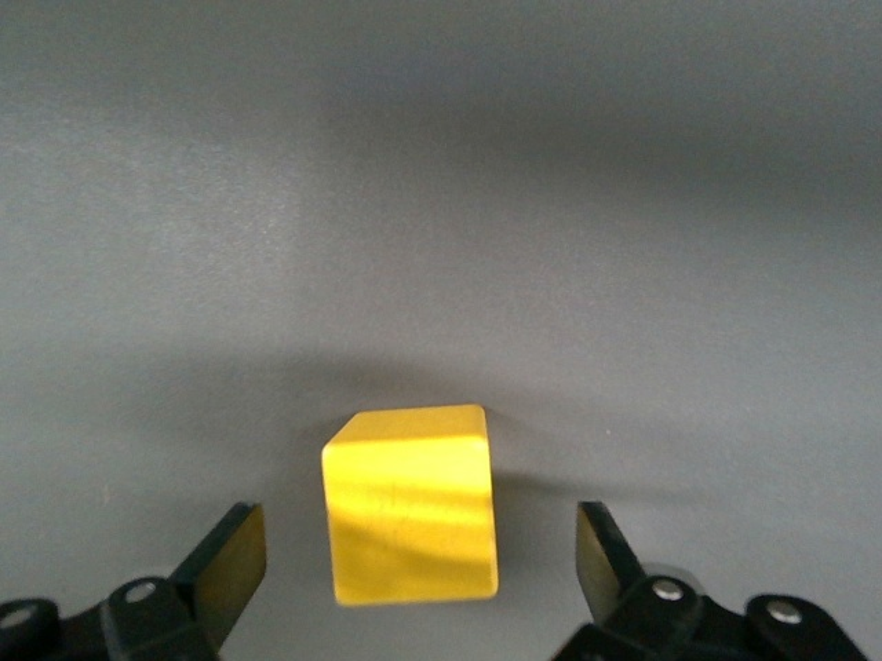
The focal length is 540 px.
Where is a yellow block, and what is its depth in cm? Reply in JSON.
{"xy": [408, 492], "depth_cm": 15.5}
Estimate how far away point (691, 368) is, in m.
0.201
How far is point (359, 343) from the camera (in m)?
0.204
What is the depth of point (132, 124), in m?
0.203
